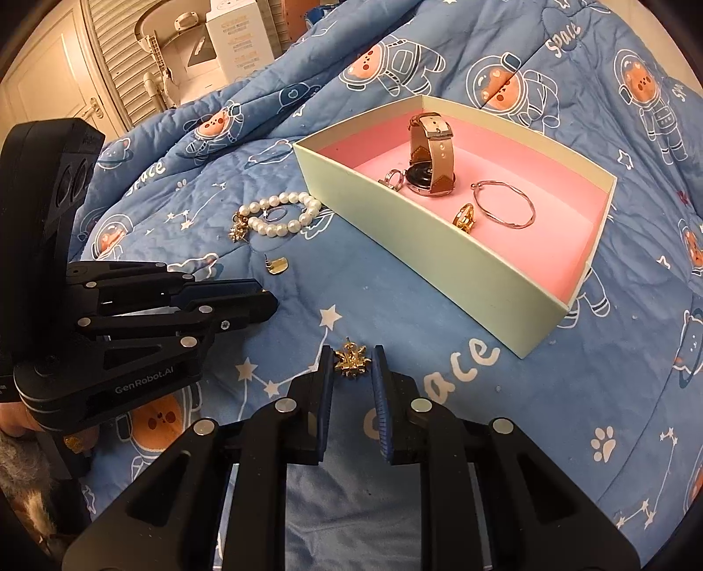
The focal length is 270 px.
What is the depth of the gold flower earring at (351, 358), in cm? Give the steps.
True size ≈ 1.6 cm
Edges: (344, 376), (358, 345)
Apparent size = √((358 - 344)² + (376 - 345)²) = 34 px
Depth = focal length × true size / apparent size = 270 × 1.6 / 34 = 12.7 cm
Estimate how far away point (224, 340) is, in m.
0.15
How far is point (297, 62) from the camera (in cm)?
23.6
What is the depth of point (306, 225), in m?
0.20
